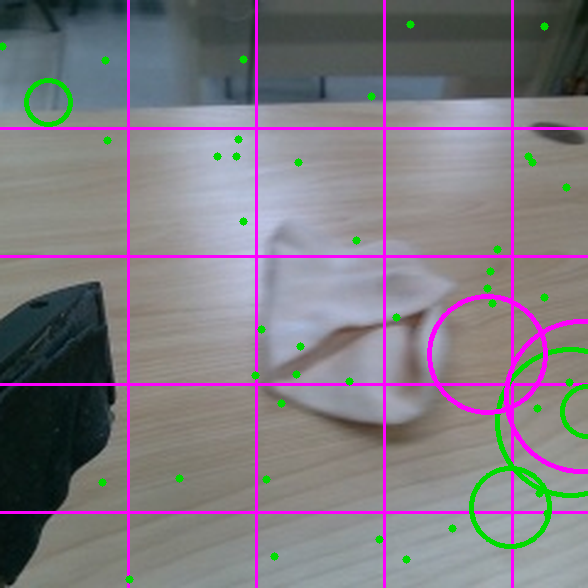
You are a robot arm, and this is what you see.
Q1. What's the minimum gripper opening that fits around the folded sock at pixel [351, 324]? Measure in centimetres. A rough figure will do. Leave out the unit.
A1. 8

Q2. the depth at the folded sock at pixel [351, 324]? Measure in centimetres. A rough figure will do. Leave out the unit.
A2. 23

